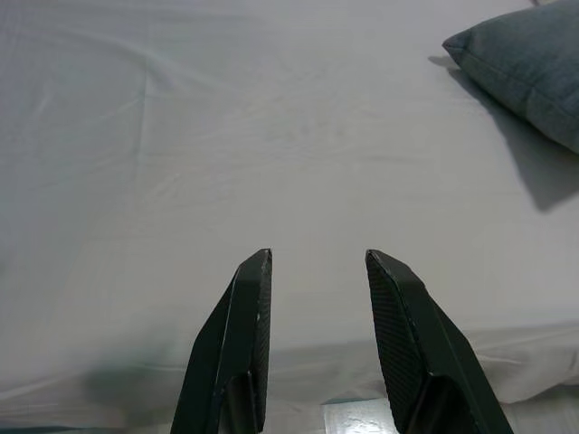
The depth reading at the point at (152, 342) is 33.9 cm.
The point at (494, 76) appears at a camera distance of 45.0 cm.
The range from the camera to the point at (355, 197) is 40.9 cm.
